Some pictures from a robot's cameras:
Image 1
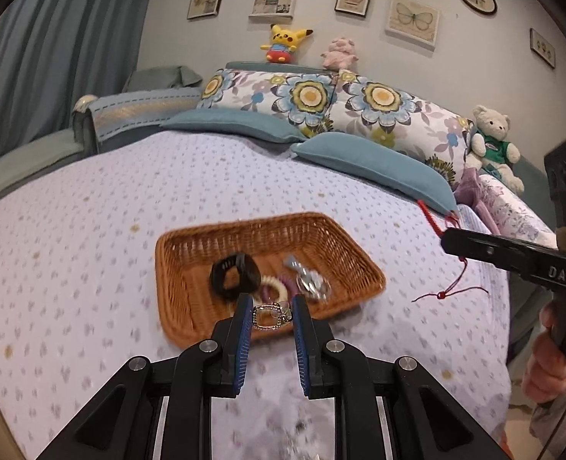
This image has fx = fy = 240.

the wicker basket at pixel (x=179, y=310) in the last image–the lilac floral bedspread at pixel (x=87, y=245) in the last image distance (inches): 10.2
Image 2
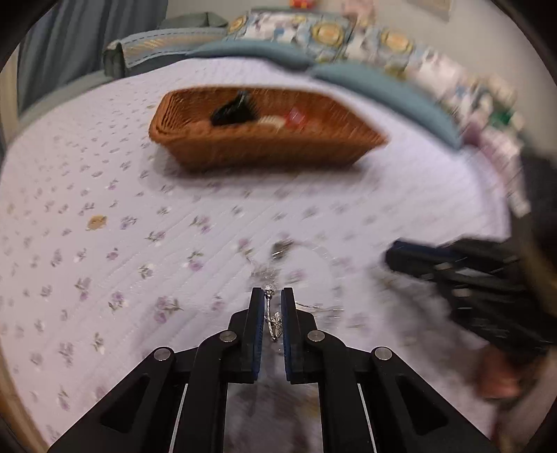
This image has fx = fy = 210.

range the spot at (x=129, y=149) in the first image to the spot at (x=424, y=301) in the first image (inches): 42.0
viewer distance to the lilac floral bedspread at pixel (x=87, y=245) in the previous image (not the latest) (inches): 12.6
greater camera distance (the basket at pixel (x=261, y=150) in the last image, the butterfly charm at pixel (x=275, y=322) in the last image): basket
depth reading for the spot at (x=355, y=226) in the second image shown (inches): 8.2
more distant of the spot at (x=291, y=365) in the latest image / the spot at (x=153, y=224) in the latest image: spot at (x=153, y=224) in the latest image
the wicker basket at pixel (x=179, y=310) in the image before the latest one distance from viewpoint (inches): 9.5
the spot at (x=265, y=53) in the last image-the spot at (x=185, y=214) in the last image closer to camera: spot at (x=185, y=214) in the last image
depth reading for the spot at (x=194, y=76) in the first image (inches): 55.0
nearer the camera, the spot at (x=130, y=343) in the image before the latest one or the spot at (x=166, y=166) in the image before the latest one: spot at (x=130, y=343) in the image before the latest one
